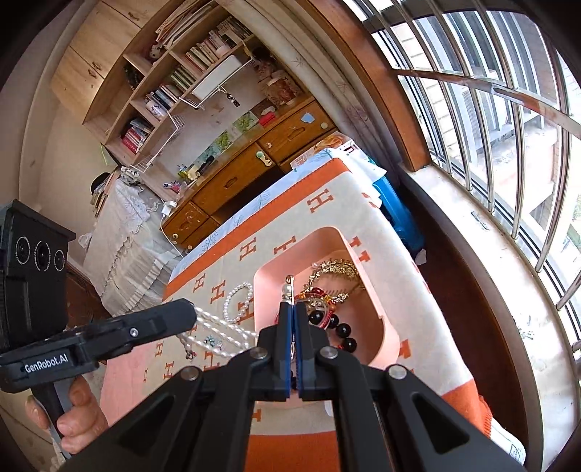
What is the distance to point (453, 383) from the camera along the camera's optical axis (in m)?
0.12

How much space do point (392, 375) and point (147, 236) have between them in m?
1.59

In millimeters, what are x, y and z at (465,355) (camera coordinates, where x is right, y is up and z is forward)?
(572, -344, 499)

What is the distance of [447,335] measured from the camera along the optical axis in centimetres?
14.6

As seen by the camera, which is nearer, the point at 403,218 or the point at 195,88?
the point at 403,218

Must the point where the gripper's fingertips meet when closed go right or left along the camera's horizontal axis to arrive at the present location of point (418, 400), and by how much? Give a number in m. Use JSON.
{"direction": "right", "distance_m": 0.040}

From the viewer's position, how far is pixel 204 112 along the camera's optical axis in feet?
4.04

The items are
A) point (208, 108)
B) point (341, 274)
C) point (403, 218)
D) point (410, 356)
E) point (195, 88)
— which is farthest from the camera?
point (208, 108)

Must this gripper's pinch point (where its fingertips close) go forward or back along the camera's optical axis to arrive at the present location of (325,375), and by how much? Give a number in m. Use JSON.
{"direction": "back", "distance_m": 0.059}

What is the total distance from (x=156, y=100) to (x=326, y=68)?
1.07 metres

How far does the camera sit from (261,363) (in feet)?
0.24

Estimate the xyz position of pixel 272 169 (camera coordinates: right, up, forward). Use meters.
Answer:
(-0.097, 0.409, 1.073)

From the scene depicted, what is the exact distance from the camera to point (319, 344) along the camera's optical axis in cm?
8.7

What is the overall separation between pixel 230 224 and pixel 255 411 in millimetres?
489

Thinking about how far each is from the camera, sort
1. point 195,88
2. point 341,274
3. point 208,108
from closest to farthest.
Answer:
1. point 341,274
2. point 195,88
3. point 208,108

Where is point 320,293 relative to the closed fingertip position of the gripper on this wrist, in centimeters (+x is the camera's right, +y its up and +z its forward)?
(2.9, -0.8, 9.6)

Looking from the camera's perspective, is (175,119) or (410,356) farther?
(175,119)

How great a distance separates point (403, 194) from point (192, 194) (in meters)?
1.13

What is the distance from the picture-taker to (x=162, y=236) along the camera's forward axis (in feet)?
4.43

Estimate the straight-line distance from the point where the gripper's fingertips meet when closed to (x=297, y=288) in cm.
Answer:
16.4

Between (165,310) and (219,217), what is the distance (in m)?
1.22

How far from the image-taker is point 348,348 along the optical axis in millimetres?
186

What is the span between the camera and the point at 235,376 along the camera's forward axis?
0.212ft

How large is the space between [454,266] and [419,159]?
442 millimetres

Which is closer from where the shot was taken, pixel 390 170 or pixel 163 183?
pixel 390 170

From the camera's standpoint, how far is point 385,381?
0.207ft

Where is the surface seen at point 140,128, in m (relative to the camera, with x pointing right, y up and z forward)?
(-1.043, 0.843, 1.102)
